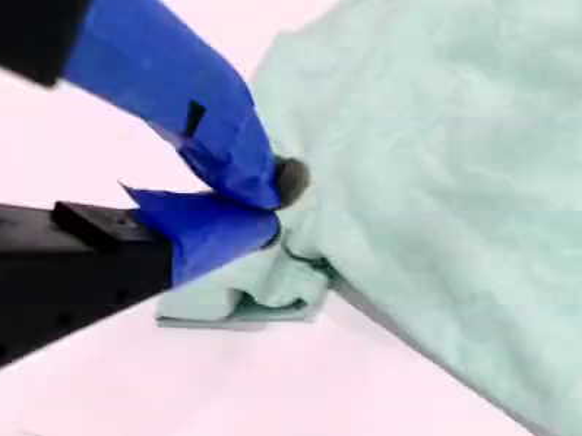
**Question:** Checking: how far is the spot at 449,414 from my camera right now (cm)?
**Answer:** Roughly 14.6 centimeters from the viewpoint.

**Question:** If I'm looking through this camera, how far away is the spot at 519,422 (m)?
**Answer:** Approximately 0.135 meters.

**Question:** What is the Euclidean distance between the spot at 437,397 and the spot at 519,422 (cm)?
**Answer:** approx 2.2 centimeters

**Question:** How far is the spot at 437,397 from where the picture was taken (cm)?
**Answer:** I'd estimate 15.0 centimeters.

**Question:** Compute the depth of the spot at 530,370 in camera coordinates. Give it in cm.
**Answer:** Estimated at 13.5 centimeters.

